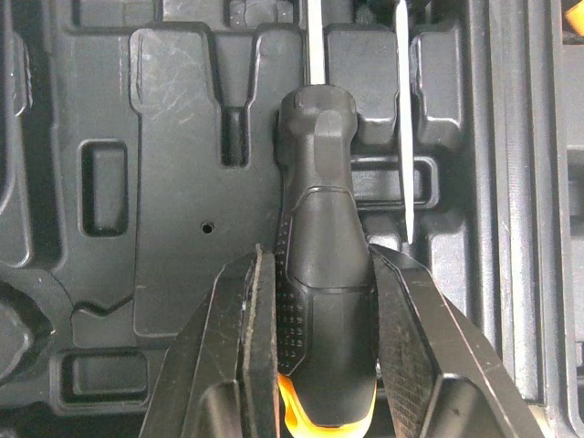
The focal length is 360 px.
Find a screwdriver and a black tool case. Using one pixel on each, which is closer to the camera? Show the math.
Screwdriver: at (327, 383), depth ≈ 7.8 cm
Black tool case: at (140, 173), depth ≈ 10.2 cm
Comparison: 7.8 < 10.2
Closer: screwdriver
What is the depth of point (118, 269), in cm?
11.1
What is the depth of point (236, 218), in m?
0.105
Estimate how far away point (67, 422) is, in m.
0.108
